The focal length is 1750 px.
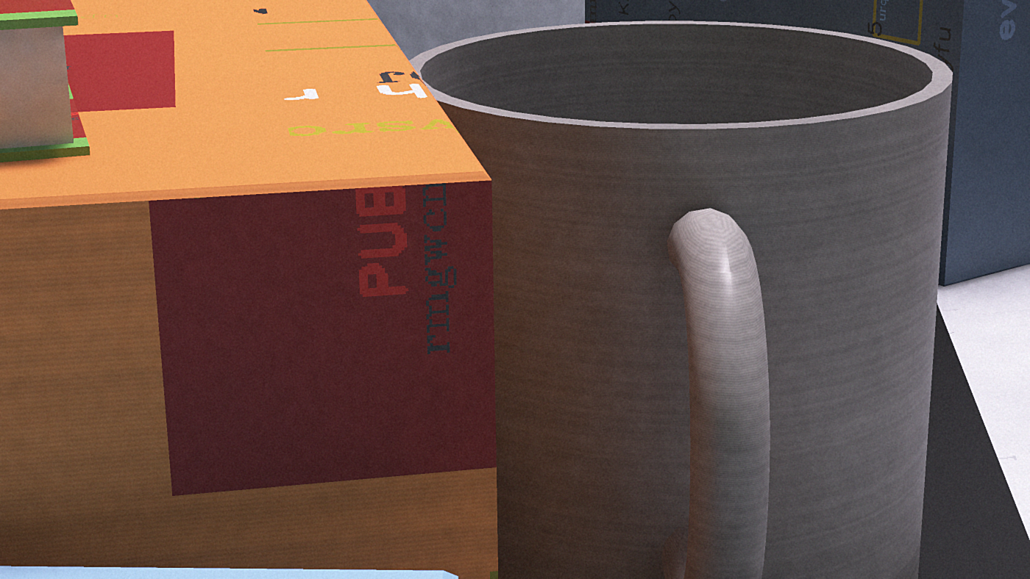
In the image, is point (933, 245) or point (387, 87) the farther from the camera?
point (933, 245)

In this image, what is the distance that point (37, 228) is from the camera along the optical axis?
171 mm

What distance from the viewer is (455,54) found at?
0.29 m

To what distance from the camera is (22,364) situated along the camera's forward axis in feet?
0.57

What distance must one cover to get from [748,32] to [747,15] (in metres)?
0.17

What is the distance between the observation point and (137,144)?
19.1 centimetres

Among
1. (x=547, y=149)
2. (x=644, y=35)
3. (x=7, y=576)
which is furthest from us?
(x=644, y=35)

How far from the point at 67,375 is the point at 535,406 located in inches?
3.64

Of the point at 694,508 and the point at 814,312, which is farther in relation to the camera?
the point at 814,312

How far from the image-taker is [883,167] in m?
0.25

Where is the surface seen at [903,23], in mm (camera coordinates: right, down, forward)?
(96, -66, 430)

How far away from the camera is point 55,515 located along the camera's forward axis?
0.592 feet

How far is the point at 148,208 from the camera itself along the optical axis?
0.17 meters

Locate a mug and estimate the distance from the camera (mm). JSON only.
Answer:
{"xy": [622, 300], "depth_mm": 244}

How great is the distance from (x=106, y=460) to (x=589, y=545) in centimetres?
9.6

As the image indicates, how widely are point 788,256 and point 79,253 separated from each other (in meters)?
0.11

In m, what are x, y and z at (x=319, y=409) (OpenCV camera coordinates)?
(-0.020, 0.013, 0.182)

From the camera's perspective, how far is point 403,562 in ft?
0.62
